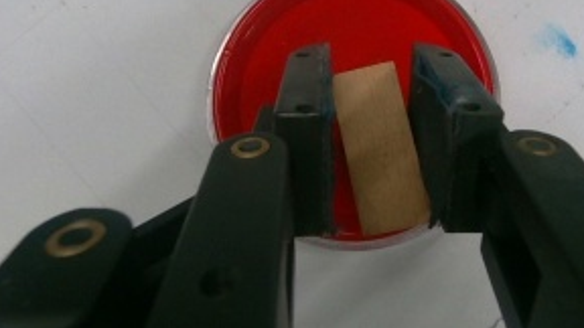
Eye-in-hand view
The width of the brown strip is 16 millimetres.
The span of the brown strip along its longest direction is 38 millimetres.
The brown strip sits 102 millimetres from the camera.
